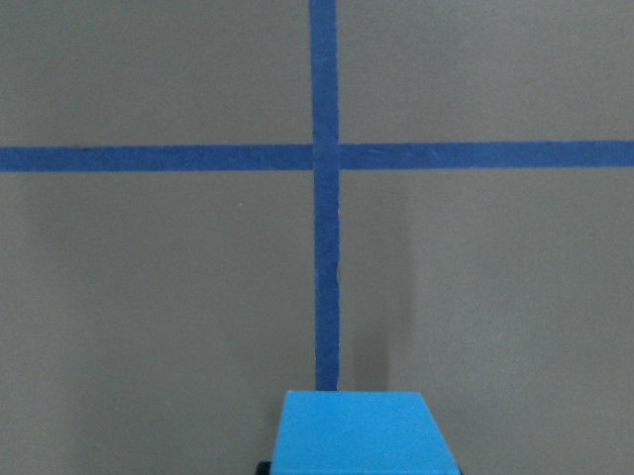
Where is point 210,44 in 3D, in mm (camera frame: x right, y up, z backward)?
(-41, 73, -174)

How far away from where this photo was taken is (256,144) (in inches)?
7.03

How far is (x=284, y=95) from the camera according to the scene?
6.90 inches

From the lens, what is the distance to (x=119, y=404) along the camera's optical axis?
7.70 inches

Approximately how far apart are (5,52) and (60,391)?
0.140 metres

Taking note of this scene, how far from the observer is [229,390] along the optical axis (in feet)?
0.633

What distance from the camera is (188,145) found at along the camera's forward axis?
180 millimetres

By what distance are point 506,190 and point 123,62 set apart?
0.512 ft

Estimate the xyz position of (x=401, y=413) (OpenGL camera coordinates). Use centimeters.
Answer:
(2.8, -5.9, -15.1)

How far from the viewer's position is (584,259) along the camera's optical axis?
18.0cm

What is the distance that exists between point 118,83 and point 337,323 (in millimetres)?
128

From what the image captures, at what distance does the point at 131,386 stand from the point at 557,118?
20.3cm

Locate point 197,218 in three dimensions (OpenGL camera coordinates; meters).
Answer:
(-0.048, 0.007, -0.183)

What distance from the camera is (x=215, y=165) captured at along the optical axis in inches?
7.10

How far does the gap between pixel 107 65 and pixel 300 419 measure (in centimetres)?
14.9

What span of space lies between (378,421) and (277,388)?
59 mm

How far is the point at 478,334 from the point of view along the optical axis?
186mm

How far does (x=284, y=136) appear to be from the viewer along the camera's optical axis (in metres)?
0.177
